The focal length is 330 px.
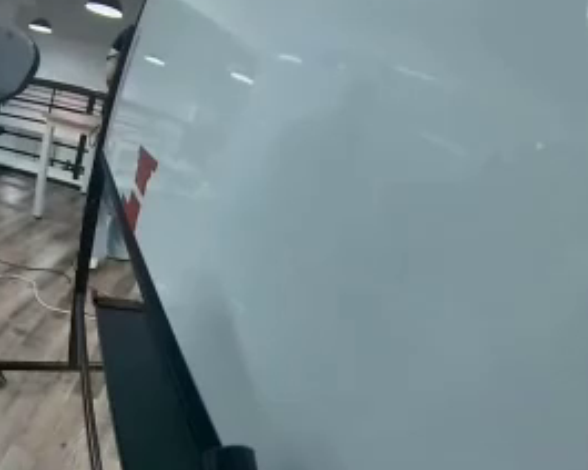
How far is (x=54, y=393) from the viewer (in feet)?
3.509

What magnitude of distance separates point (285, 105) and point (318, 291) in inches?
3.78

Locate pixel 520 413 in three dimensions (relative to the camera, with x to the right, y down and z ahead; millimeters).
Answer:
(54, 37, 65)

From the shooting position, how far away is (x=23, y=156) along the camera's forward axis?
127.67 inches

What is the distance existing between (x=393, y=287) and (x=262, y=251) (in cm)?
7.1

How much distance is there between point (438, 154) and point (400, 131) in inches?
0.68

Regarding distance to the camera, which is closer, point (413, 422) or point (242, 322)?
point (413, 422)

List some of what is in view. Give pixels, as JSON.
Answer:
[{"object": "dark tray", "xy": [151, 373]}]

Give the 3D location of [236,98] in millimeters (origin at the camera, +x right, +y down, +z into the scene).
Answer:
(-34, -87, 212)

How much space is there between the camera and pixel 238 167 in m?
0.192

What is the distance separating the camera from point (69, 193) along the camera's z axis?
3168 millimetres

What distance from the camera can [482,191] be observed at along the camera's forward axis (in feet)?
0.287

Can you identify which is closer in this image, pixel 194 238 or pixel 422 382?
pixel 422 382

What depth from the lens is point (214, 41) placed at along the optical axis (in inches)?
10.56

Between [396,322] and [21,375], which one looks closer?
[396,322]

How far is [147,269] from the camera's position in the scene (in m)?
0.288

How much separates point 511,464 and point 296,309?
3.51 inches

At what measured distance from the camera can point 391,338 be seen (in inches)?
3.80
